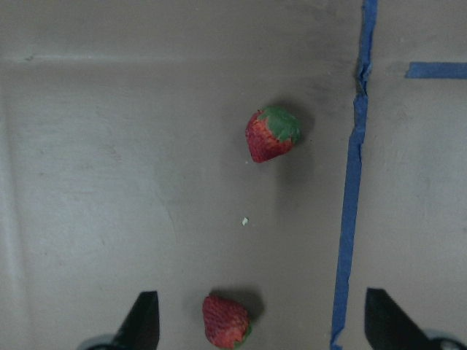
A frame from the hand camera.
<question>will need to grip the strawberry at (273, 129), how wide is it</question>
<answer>Maybe 33 millimetres.</answer>
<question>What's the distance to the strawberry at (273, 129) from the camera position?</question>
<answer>194 millimetres from the camera.</answer>
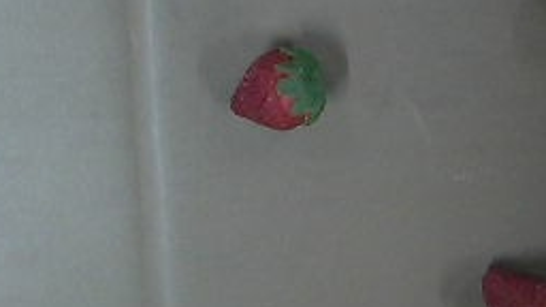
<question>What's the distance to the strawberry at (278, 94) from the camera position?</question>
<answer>367 millimetres from the camera.</answer>
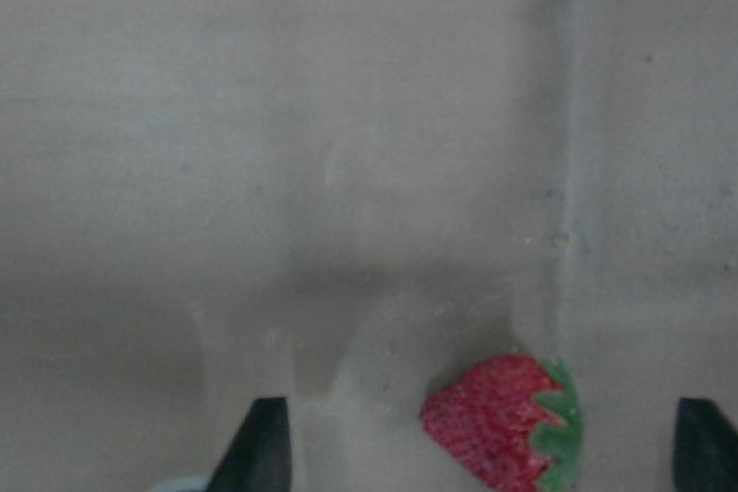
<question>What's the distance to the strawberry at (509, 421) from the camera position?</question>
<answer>160 millimetres from the camera.</answer>
